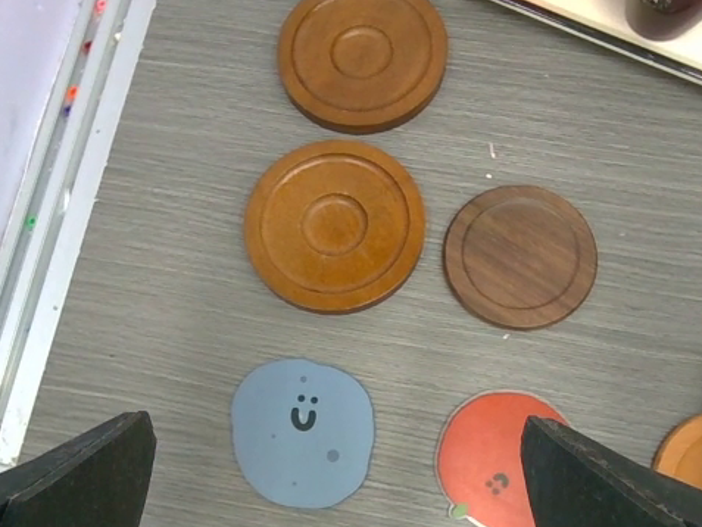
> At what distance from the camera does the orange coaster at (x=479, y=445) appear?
36 centimetres.
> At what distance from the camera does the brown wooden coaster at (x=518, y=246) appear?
37 centimetres.
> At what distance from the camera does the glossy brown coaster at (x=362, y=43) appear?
41 centimetres.
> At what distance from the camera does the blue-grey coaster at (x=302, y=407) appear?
37 centimetres.
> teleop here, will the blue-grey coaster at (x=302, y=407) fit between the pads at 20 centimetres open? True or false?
True.
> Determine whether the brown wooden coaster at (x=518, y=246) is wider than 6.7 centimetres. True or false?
True.
